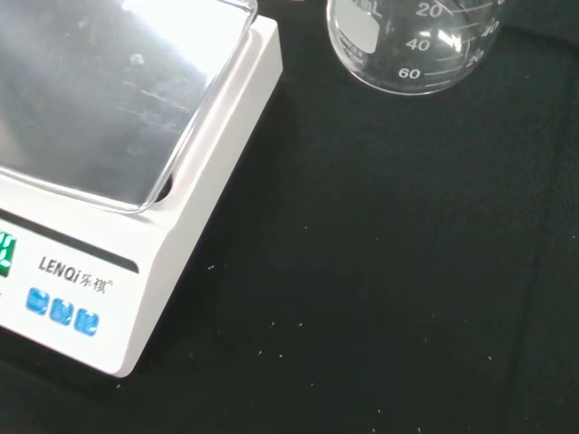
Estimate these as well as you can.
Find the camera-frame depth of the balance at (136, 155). 30.7 centimeters
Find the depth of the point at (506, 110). 39.3 centimeters
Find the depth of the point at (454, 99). 39.8 centimeters
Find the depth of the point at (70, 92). 32.3 centimeters
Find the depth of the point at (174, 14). 34.0 centimeters
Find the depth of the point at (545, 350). 33.1 centimeters
